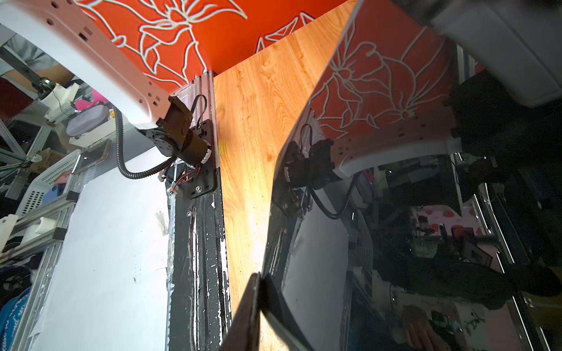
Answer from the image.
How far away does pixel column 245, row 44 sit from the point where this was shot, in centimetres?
Somewhere near 60.1 centimetres.
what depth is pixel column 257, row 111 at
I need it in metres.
Approximately 0.469 metres.
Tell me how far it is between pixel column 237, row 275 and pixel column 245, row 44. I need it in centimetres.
Looks like 59.1 centimetres.
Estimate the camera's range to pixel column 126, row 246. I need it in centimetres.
44.3 centimetres, roughly.
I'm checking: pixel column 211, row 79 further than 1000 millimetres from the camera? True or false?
false
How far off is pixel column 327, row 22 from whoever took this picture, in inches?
20.3 inches from the camera.
